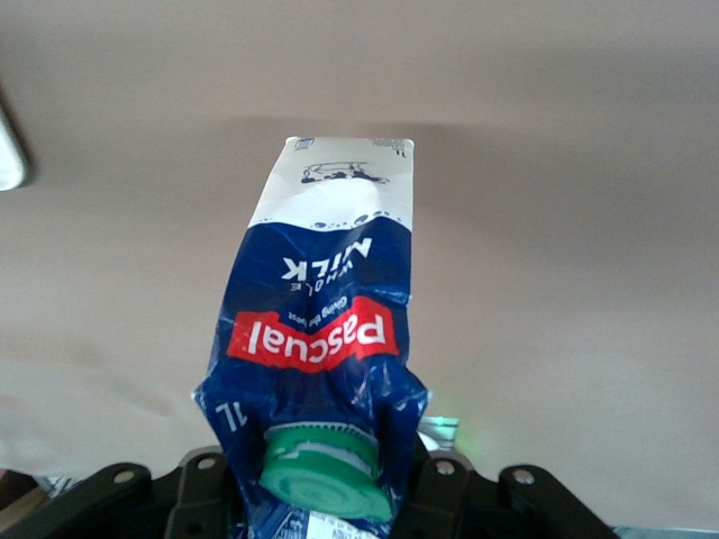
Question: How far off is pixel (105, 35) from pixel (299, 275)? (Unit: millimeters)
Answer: 326mm.

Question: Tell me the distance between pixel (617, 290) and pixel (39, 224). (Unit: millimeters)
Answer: 614mm.

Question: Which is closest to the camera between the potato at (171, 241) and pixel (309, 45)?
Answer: Potato not visible.

